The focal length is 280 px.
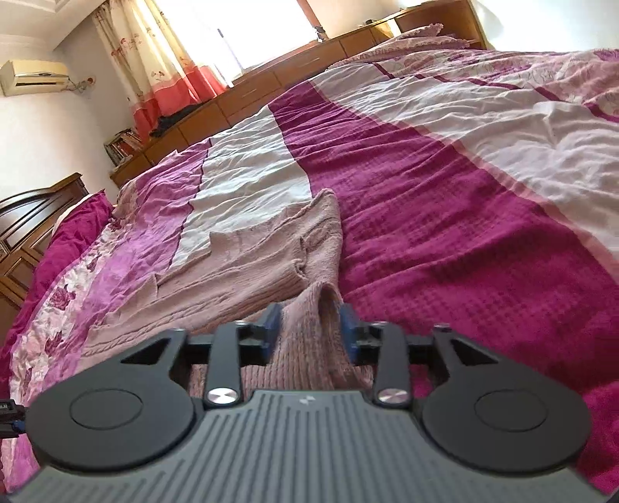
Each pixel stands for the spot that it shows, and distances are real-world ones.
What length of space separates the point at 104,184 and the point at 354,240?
2.65m

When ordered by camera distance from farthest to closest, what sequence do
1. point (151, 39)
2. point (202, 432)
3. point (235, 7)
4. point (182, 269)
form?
point (235, 7), point (151, 39), point (182, 269), point (202, 432)

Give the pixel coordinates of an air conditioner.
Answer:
(32, 77)

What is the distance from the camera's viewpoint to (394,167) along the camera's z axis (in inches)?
13.58

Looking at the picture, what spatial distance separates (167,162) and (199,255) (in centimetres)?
94.7

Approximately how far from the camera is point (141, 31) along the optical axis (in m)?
1.83

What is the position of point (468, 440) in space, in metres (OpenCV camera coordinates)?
(0.030, 0.037, 0.038)

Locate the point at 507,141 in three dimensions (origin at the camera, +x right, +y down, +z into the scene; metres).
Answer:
(0.237, -0.120, 0.271)

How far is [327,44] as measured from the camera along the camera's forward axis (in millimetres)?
2066

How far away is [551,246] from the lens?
15.3 cm

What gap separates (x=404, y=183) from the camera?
308 millimetres

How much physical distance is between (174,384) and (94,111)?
3.34m

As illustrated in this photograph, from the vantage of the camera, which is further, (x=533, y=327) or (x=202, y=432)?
(x=533, y=327)

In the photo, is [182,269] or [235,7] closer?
[182,269]

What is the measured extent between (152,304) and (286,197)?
0.26 meters

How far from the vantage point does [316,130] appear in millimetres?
656

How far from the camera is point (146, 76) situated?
203.9 cm

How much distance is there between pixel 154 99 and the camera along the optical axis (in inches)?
84.26

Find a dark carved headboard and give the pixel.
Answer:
(34, 217)

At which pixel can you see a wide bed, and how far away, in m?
[445,201], 0.254 m
